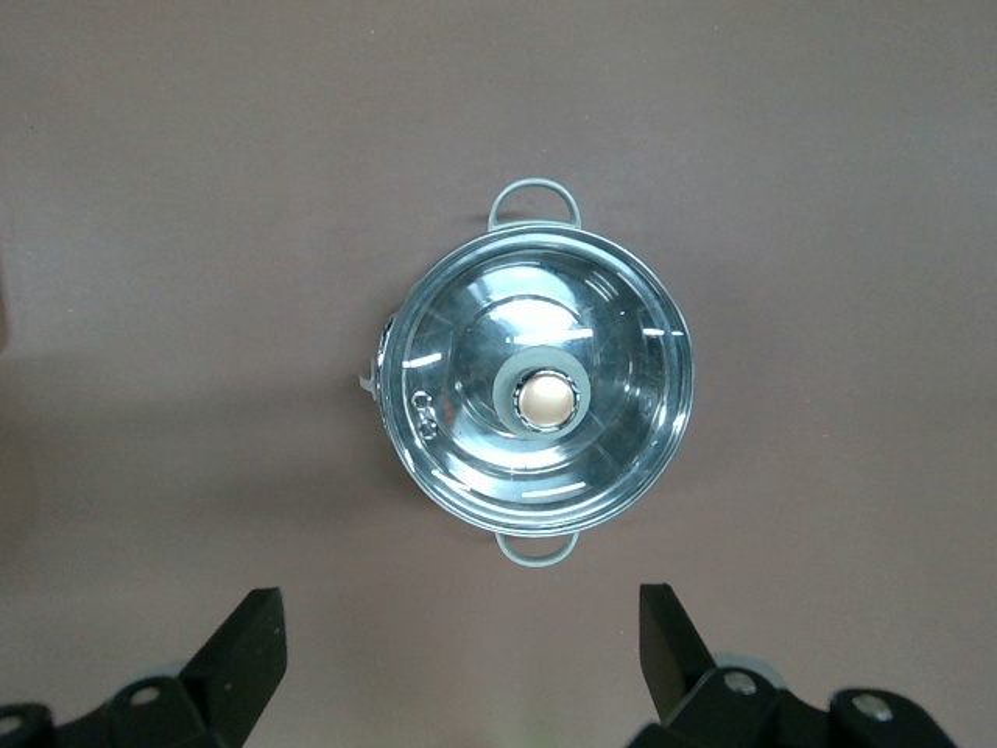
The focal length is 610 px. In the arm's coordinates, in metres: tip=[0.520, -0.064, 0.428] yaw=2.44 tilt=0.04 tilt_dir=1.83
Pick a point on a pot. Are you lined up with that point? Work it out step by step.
Pot: at (535, 398)
Where the gripper would land: (473, 385)
Offset right in the image ≈ 0.043 m
Offset up in the image ≈ 0.011 m, after correcting for the viewing angle (in raw pixels, the point is below the landing spot)
Image right, in the arm's axes = (cos(yaw), sin(yaw)) = (cos(2.44), sin(2.44)) = (-0.764, 0.645)
Image up, in the arm's axes = (-sin(yaw), cos(yaw)) = (-0.645, -0.764)
Move = offset right × image right + offset up × image up = 0.043 × (-0.764, 0.645) + 0.011 × (-0.645, -0.764) = (-0.040, 0.019) m
Goal = tip + move = (0.520, -0.064) + (-0.040, 0.019) = (0.480, -0.045) m
Length of the move = √((-0.040)² + 0.019²) = 0.044 m
Lined up (within 0.02 m)? 0.044 ≥ 0.02, so no
